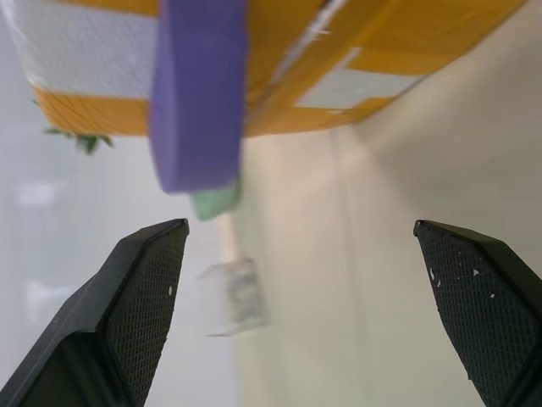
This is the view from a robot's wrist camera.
Pixel 337,114 sits 18.3 centimetres from the camera.
Ranking pixel 471,255 and pixel 393,60 by depth, the farther comes out as pixel 393,60.
Pixel 451,305 sits 8.4 centimetres from the camera.
The vector from pixel 464,338 to pixel 393,60 has a length of 10.7 centimetres.
